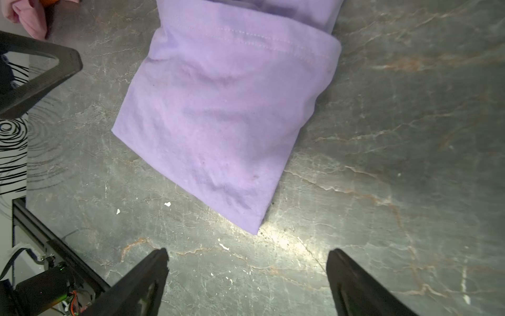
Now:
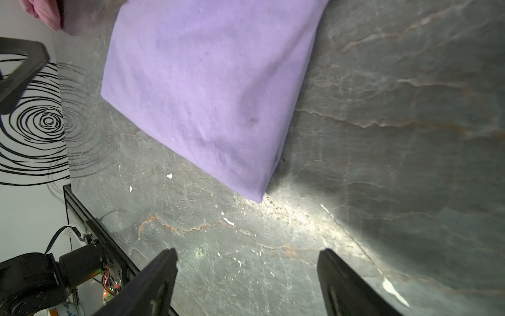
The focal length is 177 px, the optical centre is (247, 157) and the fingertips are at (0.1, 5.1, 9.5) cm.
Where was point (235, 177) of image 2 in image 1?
[237, 215]
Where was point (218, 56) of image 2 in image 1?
[235, 132]
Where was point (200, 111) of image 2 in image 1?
[214, 163]
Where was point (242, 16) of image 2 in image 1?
[254, 110]
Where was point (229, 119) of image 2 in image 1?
[237, 173]
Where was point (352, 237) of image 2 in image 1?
[317, 260]
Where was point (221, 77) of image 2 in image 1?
[235, 146]
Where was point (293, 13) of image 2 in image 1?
[289, 121]
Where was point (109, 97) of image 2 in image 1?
[121, 134]
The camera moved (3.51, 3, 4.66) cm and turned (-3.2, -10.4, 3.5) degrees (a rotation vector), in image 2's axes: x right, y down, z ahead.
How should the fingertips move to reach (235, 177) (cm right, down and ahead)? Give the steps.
Same point in image 1: (237, 215)
Lens distortion: small
With the camera's turn undone = (237, 215) rotated by (3.2, 10.4, -3.5) degrees = (272, 204)
Parallax in x = 272 - 235 = 37 px
Pixels from centre = 272 - 247 = 25 px
Depth = (focal length * move right - pixels from centre * move ahead) / parallax = (177 * 3.51 - 25 * 4.66) / 37 = (621.27 - 116.5) / 37 = 504.77 / 37 = 13.6 cm
Right of the camera = (x - centre x) * depth / focal length = (235 - 247) * 13.6 / 177 = -0.9 cm
Down from the camera = (y - centre y) * depth / focal length = (177 - 157) * 13.6 / 177 = 1.5 cm
From the fingertips = (right, down, depth) - fingertips = (-0.9, 1.5, 13.6) - (0.1, 5.1, 9.5) = (-1.0, -3.6, 4.1) cm
Would closing now pinch that exact spot? no
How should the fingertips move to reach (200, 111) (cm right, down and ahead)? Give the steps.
Same point in image 1: (214, 163)
Lens distortion: small
With the camera's turn undone = (214, 163) rotated by (3.2, 10.4, -3.5) degrees = (247, 154)
Parallax in x = 247 - 200 = 47 px
Pixels from centre = 247 - 247 = 0 px
Depth = (focal length * move right - pixels from centre * move ahead) / parallax = (177 * 3.51 - 0 * 4.66) / 47 = (621.27 - 0) / 47 = 621.27 / 47 = 13.2 cm
Right of the camera: about -3.5 cm
Down from the camera: about -3.2 cm
From the fingertips = (right, down, depth) - fingertips = (-3.5, -3.2, 13.2) - (0.1, 5.1, 9.5) = (-3.6, -8.3, 3.7) cm
Would closing now pinch that exact spot? no
